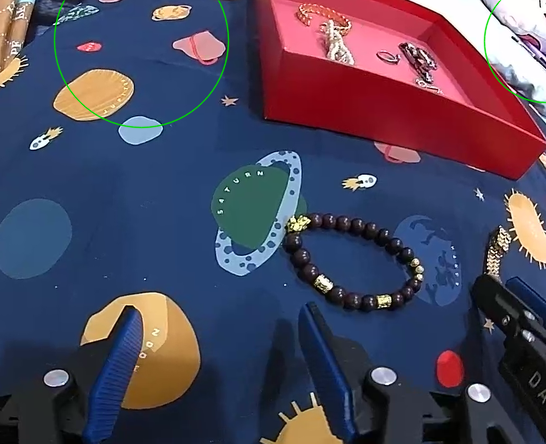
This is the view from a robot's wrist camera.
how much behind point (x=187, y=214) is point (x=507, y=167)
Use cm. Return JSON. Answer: {"answer_cm": 8.3}
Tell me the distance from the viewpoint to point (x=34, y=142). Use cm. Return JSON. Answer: {"answer_cm": 15.2}
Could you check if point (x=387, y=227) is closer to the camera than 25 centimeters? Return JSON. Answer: {"answer": true}
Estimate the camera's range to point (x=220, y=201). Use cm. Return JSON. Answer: {"answer_cm": 16.1}
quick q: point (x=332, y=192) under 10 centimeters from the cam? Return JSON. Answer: {"answer": false}
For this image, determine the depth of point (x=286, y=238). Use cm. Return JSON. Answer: {"answer_cm": 15.8}
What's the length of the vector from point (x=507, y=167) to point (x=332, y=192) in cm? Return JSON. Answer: {"answer_cm": 18.0}
